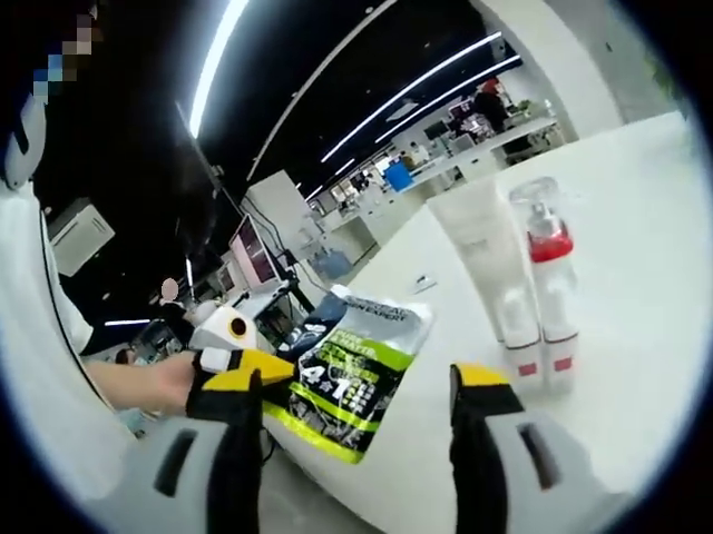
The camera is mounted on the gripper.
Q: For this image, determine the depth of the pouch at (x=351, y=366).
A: Around 0.15m
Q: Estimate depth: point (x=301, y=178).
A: Around 5.10m
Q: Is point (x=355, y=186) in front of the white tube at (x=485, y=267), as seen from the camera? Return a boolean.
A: False
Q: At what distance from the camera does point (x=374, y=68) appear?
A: Around 2.63m
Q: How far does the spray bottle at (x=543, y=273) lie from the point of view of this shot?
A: Around 0.13m
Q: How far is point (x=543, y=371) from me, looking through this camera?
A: Around 0.12m
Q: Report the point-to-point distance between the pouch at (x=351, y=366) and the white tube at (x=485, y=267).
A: Around 0.13m
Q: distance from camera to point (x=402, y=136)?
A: Around 4.80m
